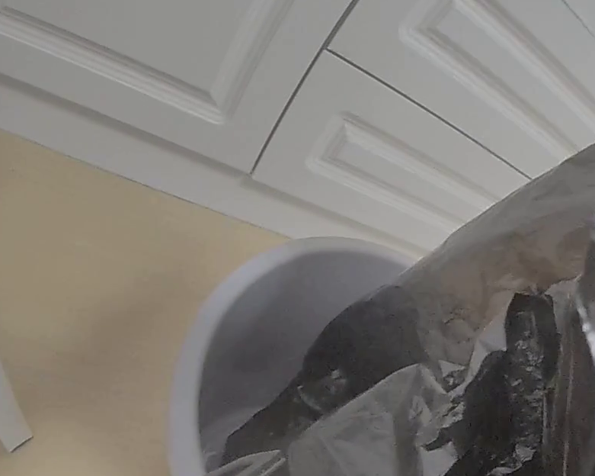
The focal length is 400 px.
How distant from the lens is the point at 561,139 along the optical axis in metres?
0.407

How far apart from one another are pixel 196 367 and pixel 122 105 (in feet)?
1.218

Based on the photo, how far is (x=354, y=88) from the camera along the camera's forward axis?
0.404 m

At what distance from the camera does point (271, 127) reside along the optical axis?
17.62 inches

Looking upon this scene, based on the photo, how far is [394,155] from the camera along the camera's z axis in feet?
1.503

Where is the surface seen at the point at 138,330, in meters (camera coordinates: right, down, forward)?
(-0.163, 0.088, 0.407)

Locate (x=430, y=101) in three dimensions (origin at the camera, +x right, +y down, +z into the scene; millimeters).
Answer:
(134, -151, 401)

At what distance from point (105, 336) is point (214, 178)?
217 mm

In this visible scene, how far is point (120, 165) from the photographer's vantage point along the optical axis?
503 mm

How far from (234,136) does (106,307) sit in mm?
221

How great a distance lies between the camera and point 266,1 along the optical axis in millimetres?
352

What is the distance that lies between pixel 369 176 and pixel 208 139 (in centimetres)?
19.1

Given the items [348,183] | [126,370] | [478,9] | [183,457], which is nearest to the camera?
[183,457]

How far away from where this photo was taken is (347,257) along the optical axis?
0.789 ft

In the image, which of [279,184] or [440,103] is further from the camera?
[279,184]

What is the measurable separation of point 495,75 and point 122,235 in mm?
445

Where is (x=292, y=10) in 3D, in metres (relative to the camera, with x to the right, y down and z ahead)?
(-0.018, -0.208, 0.355)

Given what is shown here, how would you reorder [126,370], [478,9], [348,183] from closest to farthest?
[478,9] → [126,370] → [348,183]

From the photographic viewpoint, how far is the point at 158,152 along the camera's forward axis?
0.484 meters

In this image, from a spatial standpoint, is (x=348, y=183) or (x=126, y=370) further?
(x=348, y=183)

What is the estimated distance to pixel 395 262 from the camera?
9.99 inches

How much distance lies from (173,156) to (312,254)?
323mm
